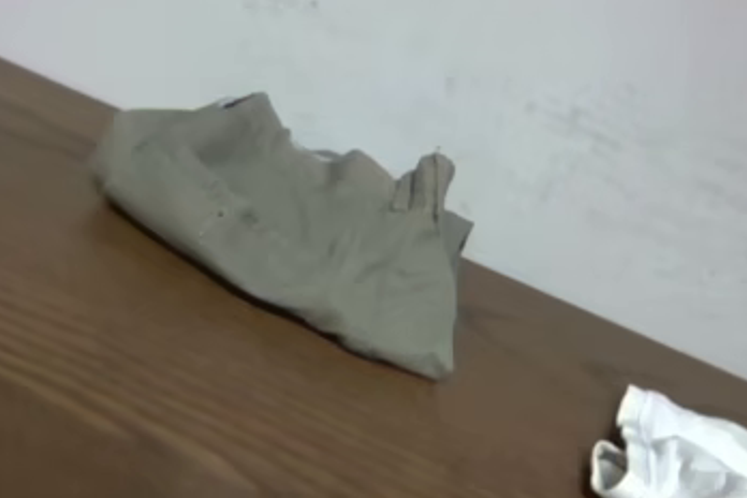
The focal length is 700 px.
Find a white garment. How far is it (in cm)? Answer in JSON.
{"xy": [702, 484], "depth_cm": 41.1}
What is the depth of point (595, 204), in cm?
59.2
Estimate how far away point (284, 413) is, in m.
0.377
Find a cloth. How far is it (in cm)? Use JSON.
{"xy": [335, 239], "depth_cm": 46.2}
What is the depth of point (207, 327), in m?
0.412
